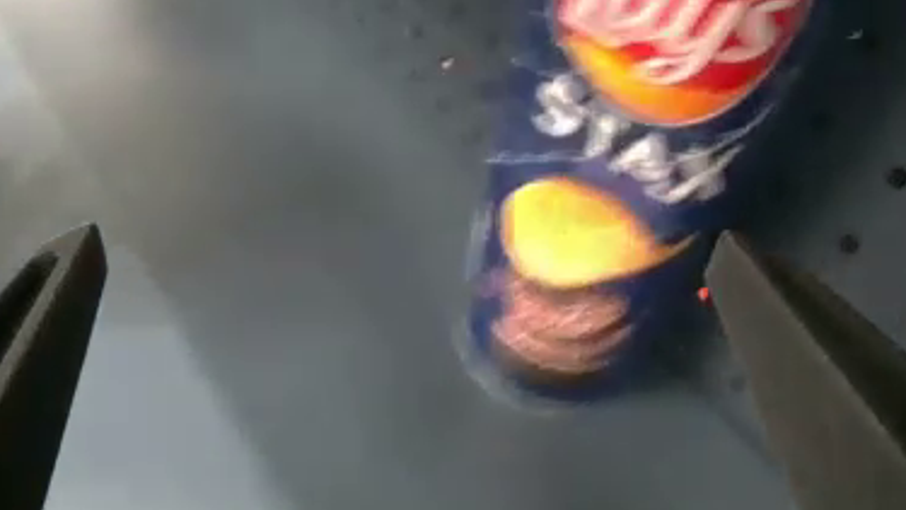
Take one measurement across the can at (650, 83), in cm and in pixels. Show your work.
True span ~ 5.8 cm
Edges: (532, 25), (753, 134)
Span in pixels = sqrt((753 - 532)**2 + (134 - 25)**2) = 246 px
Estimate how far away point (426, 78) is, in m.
0.387
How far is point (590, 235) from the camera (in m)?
0.221
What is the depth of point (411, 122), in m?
0.381
